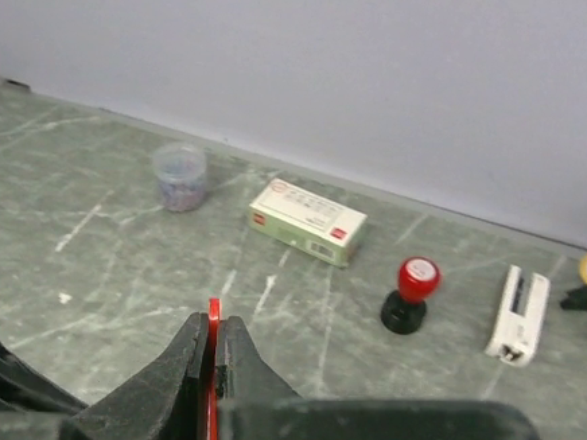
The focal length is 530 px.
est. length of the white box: 121mm
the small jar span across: 56mm
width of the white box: 61mm
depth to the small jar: 572mm
